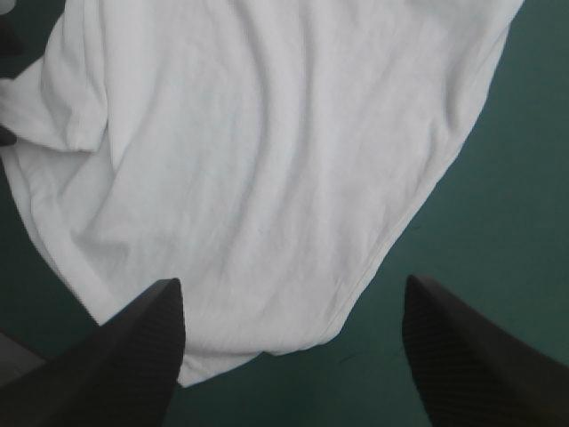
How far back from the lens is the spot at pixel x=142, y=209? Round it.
33 cm.

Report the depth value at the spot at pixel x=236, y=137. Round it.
34 cm.

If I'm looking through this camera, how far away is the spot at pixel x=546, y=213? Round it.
32 cm.

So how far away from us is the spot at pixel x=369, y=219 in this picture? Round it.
33 cm.

